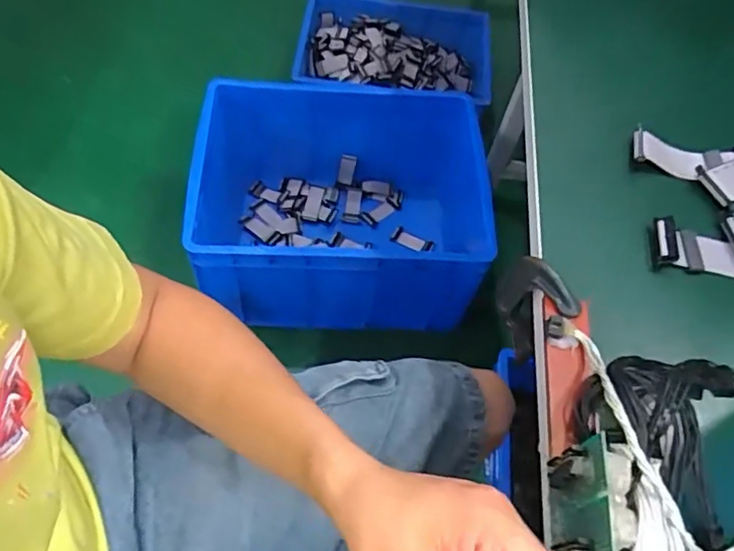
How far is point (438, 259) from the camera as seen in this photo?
1.034m

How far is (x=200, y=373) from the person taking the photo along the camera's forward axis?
42.1cm

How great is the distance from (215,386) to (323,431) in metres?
0.094

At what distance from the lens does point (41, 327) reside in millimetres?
355

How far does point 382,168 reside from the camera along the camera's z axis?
55.38 inches

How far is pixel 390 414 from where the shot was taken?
0.582m

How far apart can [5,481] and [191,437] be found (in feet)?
0.659

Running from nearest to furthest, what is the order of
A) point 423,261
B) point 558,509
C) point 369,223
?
point 558,509 < point 423,261 < point 369,223

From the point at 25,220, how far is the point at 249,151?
109.4 cm

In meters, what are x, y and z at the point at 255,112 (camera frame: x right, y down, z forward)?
(-0.253, -0.370, 1.333)

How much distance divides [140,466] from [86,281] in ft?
0.570

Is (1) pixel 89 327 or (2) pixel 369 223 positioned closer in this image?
(1) pixel 89 327

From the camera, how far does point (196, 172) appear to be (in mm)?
1105

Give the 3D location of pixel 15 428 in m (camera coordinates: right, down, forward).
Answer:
(-0.183, 0.080, 0.306)

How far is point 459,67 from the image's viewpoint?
1.682 meters

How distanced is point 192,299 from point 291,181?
39.27 inches

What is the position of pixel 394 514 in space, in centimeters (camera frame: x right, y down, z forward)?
(1.4, 12.3, 30.7)

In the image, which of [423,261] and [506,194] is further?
[506,194]

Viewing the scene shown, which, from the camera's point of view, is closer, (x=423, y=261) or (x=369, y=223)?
(x=423, y=261)

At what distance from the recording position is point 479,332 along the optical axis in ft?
4.475

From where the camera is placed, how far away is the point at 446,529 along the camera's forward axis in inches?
11.72

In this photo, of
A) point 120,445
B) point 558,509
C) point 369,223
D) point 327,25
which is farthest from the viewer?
point 327,25

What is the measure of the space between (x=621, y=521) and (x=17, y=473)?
0.305 m
